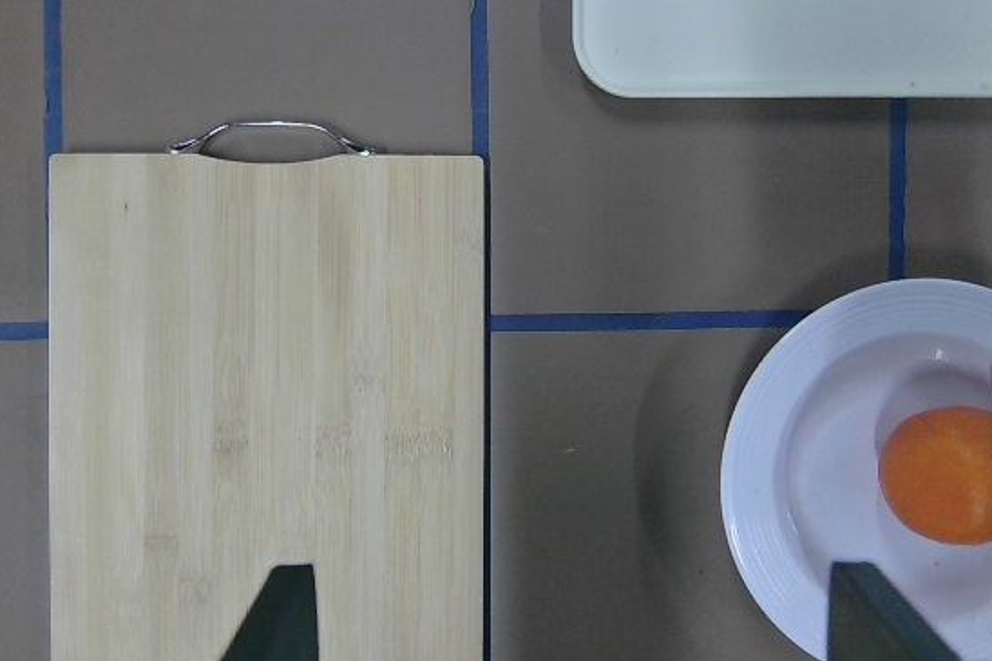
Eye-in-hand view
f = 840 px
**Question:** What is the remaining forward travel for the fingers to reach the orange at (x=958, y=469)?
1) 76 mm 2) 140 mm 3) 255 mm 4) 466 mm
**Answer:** 3

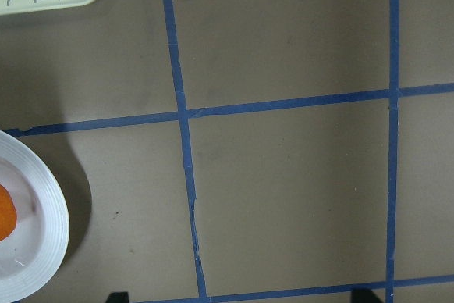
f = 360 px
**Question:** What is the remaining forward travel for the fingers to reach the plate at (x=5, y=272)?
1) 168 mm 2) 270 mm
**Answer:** 2

